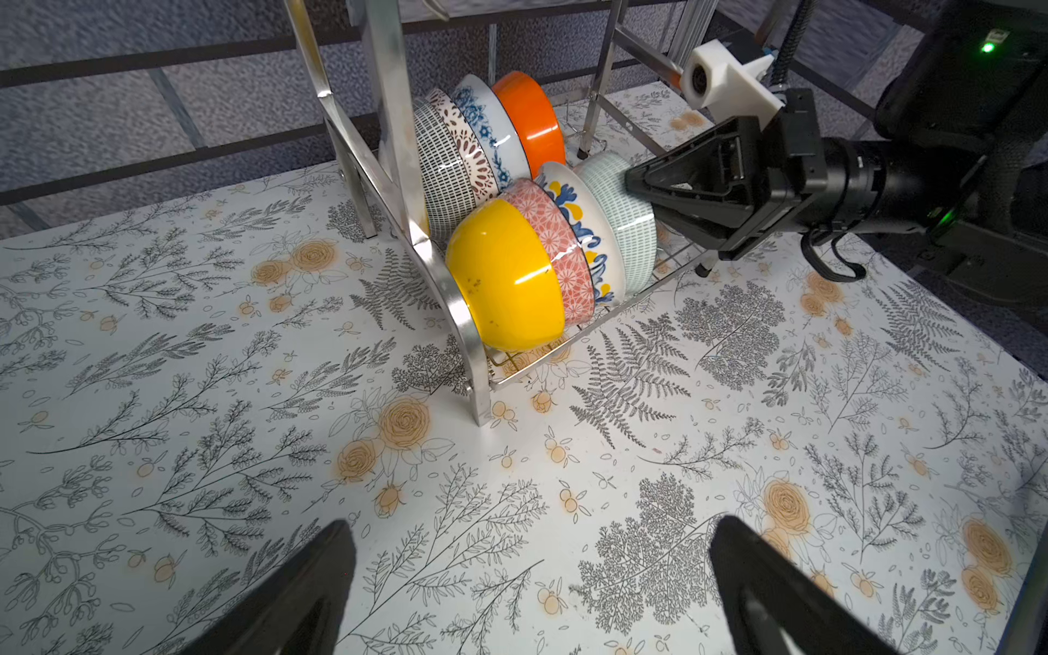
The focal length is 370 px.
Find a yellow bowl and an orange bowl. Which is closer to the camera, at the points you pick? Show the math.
Yellow bowl: pixel (500, 267), depth ≈ 23.3 cm
Orange bowl: pixel (518, 91), depth ≈ 31.0 cm
Depths: 23.3 < 31.0
Closer to the camera: yellow bowl
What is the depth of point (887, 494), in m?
0.33
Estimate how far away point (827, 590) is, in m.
0.28
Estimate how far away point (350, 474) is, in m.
0.28
